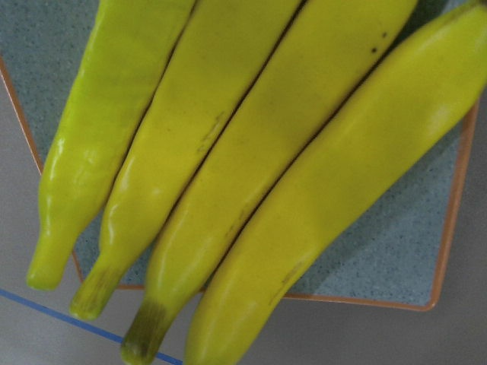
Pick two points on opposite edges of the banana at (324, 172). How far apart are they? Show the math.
Physical span ≈ 3.5 cm
Endpoints: (303, 152), (365, 209)
Span in pixels = √((365 − 303)² + (209 − 152)²) = 84 px
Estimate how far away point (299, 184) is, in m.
0.148
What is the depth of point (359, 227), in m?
0.184
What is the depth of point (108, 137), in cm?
16.2
